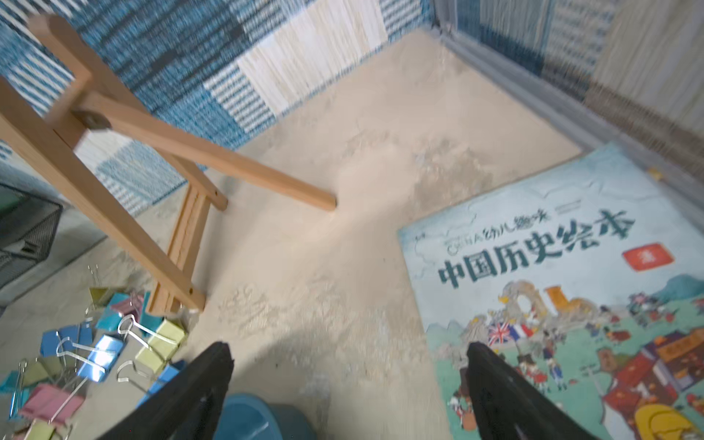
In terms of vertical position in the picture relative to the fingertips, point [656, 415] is further down.
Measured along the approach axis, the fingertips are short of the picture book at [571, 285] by 82 millimetres.
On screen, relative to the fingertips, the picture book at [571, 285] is higher.
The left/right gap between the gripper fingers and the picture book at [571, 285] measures 164 millimetres to the right.
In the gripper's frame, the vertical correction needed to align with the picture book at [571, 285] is 35 millimetres down.
